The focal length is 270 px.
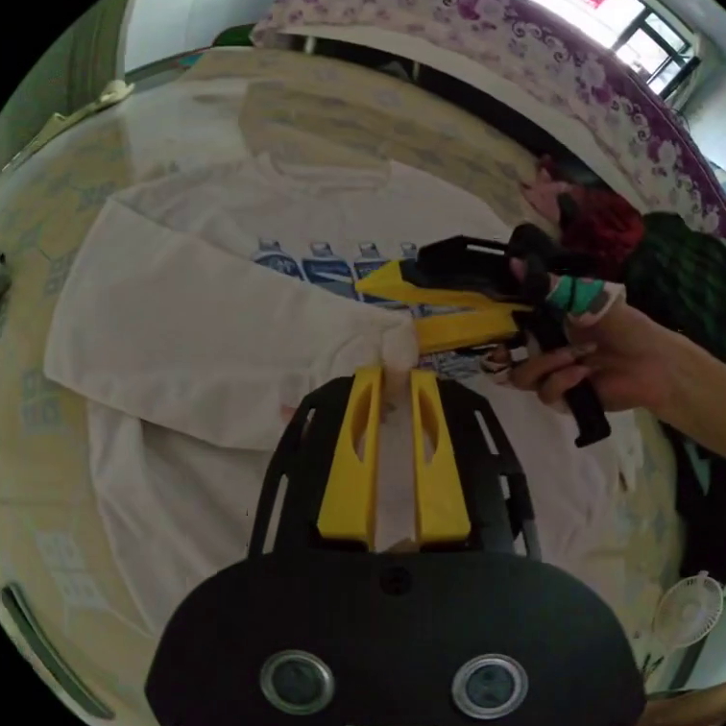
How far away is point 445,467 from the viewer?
74 millimetres

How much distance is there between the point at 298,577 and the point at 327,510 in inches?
0.85

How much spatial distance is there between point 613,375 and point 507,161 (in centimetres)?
89.7

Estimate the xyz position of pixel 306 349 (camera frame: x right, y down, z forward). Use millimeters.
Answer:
(-55, -13, 261)

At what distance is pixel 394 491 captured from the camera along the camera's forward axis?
0.737 feet

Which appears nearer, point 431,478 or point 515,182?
point 431,478

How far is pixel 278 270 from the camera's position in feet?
0.946

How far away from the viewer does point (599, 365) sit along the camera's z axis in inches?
5.74

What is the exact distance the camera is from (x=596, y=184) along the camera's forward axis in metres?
0.595

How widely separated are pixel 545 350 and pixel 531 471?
0.207 m

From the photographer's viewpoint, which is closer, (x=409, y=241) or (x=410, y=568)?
(x=410, y=568)

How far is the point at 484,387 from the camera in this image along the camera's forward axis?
11.58 inches

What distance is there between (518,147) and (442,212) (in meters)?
0.707

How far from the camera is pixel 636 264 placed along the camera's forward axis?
19.84 inches

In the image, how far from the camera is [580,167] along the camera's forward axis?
1.933ft

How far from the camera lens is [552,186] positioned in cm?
62.5

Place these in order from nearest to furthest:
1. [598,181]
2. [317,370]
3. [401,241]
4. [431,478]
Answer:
[431,478], [317,370], [401,241], [598,181]

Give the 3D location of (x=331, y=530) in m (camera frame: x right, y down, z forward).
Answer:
(-0.009, 0.042, 0.062)

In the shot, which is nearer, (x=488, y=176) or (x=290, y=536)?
(x=290, y=536)

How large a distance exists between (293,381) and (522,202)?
0.809 metres

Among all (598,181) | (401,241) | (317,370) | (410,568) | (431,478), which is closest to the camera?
(410,568)

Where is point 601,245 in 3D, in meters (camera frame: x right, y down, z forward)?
(0.627, -0.332, 0.501)

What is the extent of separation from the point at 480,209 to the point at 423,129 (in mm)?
428
